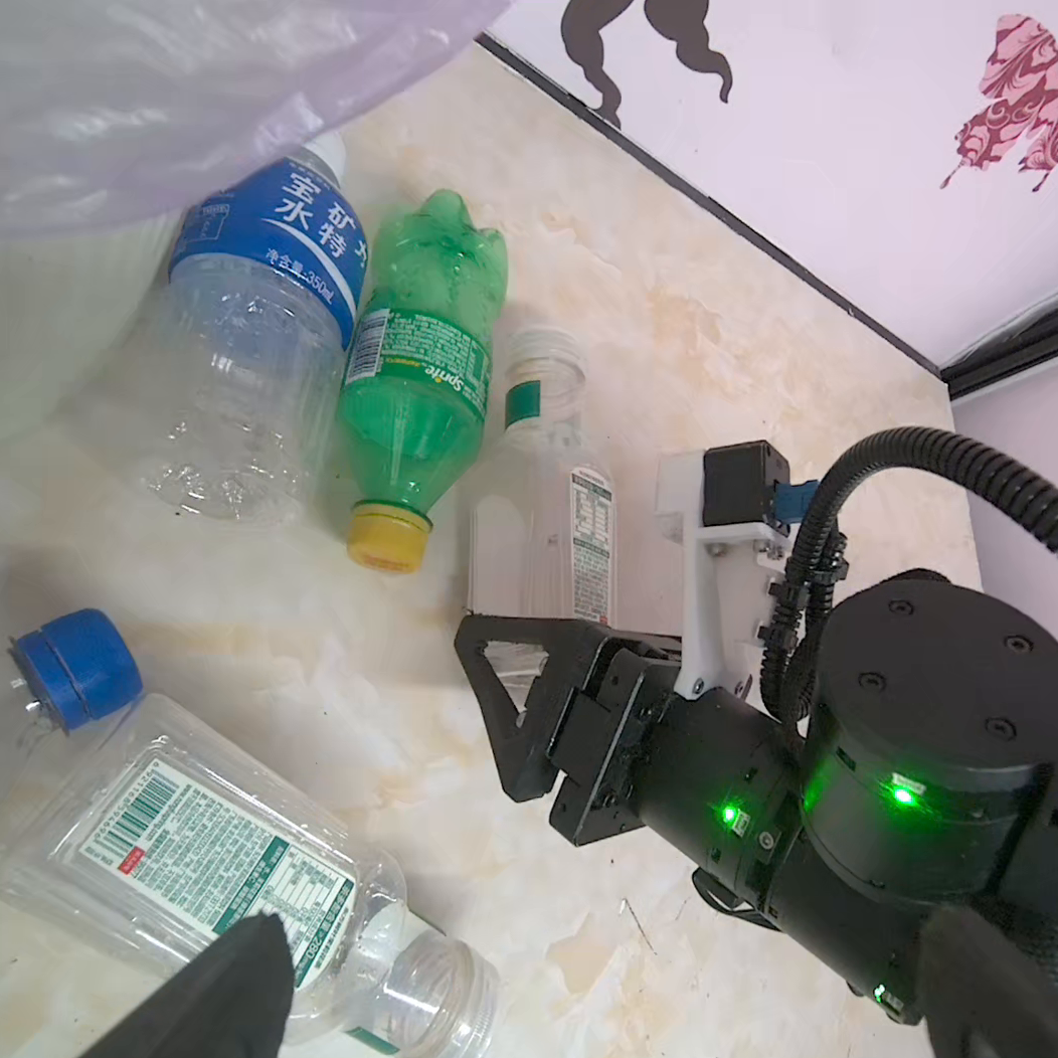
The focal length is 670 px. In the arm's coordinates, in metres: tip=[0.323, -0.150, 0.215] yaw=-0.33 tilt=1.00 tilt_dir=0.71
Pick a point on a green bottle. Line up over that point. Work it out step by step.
Green bottle: at (411, 407)
Going straight down, the gripper lands at: (292, 891)
Gap right in the picture ≈ 0.022 m
Gap up in the picture ≈ 0.166 m
Picture right, in the arm's axes = (cos(yaw), sin(yaw)) = (cos(-0.33), sin(-0.33)) = (0.946, -0.324)
Picture up, in the arm's axes = (-sin(yaw), cos(yaw)) = (0.324, 0.946)
Move = gap right × picture right + gap up × picture up = 0.022 × (0.946, -0.324) + 0.166 × (0.324, 0.946) = (0.075, 0.150) m
Target = tip + move = (0.323, -0.150) + (0.075, 0.150) = (0.398, 0.000) m
Length of the move = √(0.075² + 0.150²) = 0.168 m
Lined up before the move (within 0.02 m)? 0.168 ≥ 0.02, so no
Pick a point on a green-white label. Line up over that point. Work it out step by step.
Green-white label: at (183, 843)
Going straight down, the gripper lands at: (292, 891)
Gap right in the picture ≈ -0.031 m
Gap up in the picture ≈ 0.014 m
Picture right, in the arm's axes = (cos(yaw), sin(yaw)) = (cos(-0.33), sin(-0.33)) = (0.946, -0.324)
Picture up, in the arm's axes = (-sin(yaw), cos(yaw)) = (0.324, 0.946)
Move = gap right × picture right + gap up × picture up = -0.031 × (0.946, -0.324) + 0.014 × (0.324, 0.946) = (-0.025, 0.023) m
Target = tip + move = (0.323, -0.150) + (-0.025, 0.023) = (0.298, -0.127) m
Length of the move = √((-0.025)² + 0.023²) = 0.034 m
Lined up before the move (within 0.02 m)? 0.034 ≥ 0.02, so no
